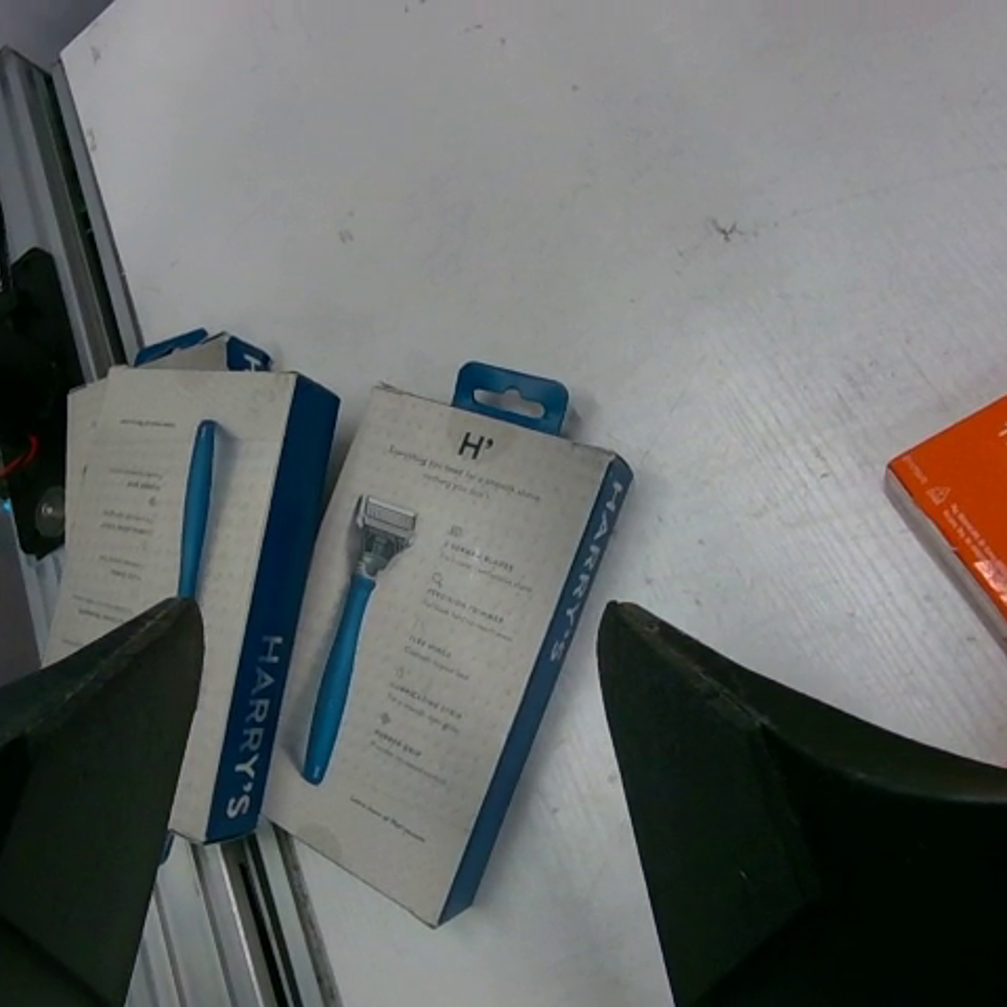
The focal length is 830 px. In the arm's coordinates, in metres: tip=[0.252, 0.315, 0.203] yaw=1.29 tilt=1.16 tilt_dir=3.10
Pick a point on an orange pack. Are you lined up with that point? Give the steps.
Orange pack: pixel (984, 491)
Spot straight below the gripper: (629, 653)
Offset right in the picture ≈ 0.119 m
Offset up in the picture ≈ 0.047 m
Picture right, in the arm's axes = (cos(yaw), sin(yaw)) = (cos(1.29), sin(1.29)) = (0.277, 0.961)
Picture up, in the arm's axes = (-sin(yaw), cos(yaw)) = (-0.961, 0.277)
Move = offset right · picture right + offset up · picture up = 0.119 · (0.277, 0.961) + 0.047 · (-0.961, 0.277) = (-0.012, 0.127) m
Goal = tip + move = (0.252, 0.315) + (-0.012, 0.127) = (0.240, 0.442) m
Distance to move = √((-0.012)² + 0.127²) = 0.128 m
Lined up (within 0.02 m)? 0.128 ≥ 0.02, so no
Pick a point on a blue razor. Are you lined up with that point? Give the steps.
Blue razor: pixel (384, 525)
Spot straight below the gripper: (629, 653)
Offset right in the picture ≈ -0.089 m
Offset up in the picture ≈ 0.051 m
Picture right, in the arm's axes = (cos(yaw), sin(yaw)) = (cos(1.29), sin(1.29)) = (0.277, 0.961)
Picture up, in the arm's axes = (-sin(yaw), cos(yaw)) = (-0.961, 0.277)
Move = offset right · picture right + offset up · picture up = -0.089 · (0.277, 0.961) + 0.051 · (-0.961, 0.277) = (-0.074, -0.071) m
Goal = tip + move = (0.252, 0.315) + (-0.074, -0.071) = (0.178, 0.244) m
Distance to move = √((-0.074)² + (-0.071)²) = 0.103 m
Lined up (within 0.02 m)? 0.103 ≥ 0.02, so no
